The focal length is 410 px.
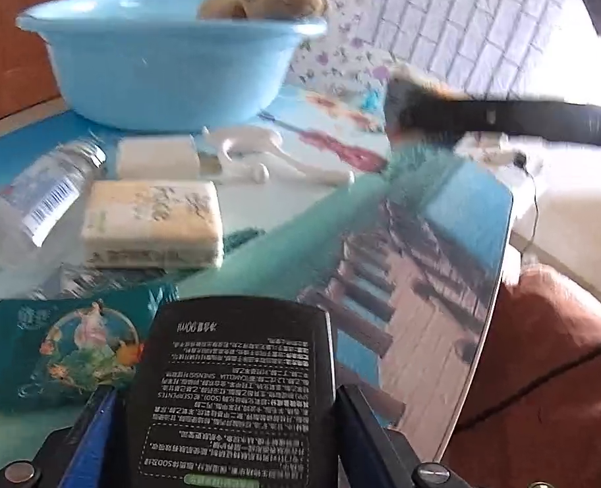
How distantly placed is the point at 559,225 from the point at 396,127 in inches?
56.78

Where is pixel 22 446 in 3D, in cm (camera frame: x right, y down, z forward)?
(-9.0, 6.6, 9.8)

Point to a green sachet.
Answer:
(54, 354)

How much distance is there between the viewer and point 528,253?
1.403 m

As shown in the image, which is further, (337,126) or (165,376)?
(337,126)

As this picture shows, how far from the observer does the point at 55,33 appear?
196 millimetres

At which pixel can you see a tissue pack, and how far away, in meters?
[153,224], 0.165 meters

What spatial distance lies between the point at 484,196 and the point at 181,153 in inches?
9.88

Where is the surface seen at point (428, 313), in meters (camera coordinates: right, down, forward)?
(0.065, 0.033, 0.194)

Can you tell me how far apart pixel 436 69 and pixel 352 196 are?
50.25 inches

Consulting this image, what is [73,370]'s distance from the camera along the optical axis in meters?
0.118

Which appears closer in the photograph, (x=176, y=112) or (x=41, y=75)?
(x=176, y=112)

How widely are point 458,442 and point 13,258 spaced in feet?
0.858

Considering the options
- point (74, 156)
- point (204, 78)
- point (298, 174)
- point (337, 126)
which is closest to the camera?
point (74, 156)

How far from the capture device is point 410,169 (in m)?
0.324

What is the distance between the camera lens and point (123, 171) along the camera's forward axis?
19.4cm

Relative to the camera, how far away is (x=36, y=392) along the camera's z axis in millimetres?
110

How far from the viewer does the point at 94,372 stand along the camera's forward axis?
119mm

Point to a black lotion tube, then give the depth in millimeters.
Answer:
[232, 427], 91 millimeters

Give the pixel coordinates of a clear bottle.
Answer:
(41, 199)

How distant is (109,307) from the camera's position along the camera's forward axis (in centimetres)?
13.9
